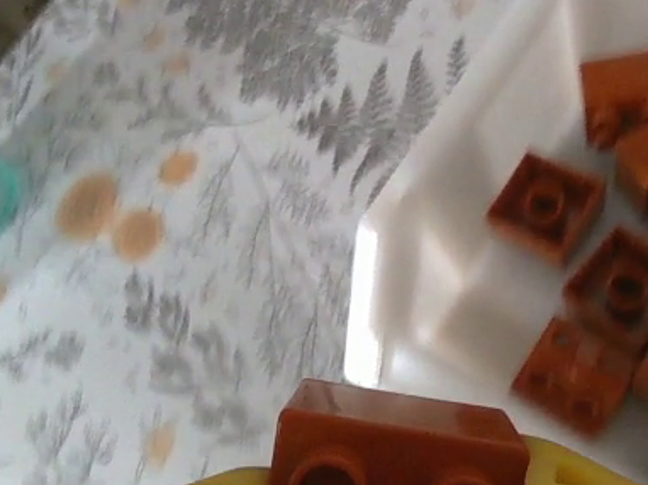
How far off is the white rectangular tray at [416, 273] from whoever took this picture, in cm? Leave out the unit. 21.9
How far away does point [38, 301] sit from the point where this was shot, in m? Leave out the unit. 0.346
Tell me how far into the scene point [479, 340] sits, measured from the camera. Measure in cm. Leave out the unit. 24.7
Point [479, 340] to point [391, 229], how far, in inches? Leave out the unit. 3.0
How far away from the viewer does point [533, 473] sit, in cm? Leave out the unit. 8.0
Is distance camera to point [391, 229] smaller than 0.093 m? No
